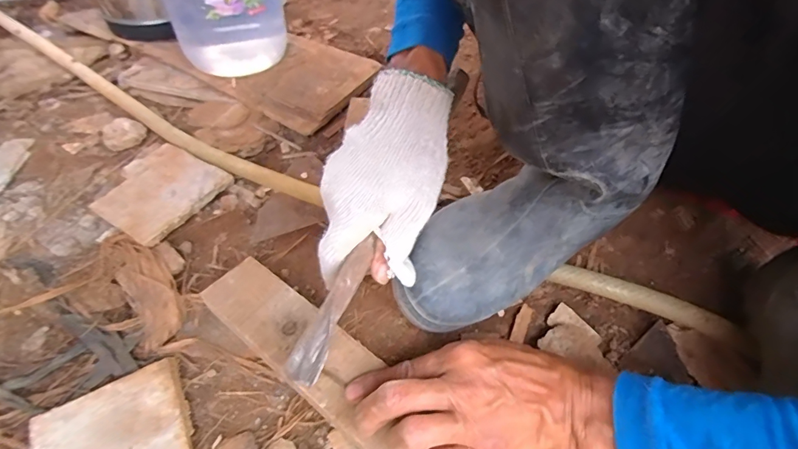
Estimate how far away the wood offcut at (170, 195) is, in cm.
48.3
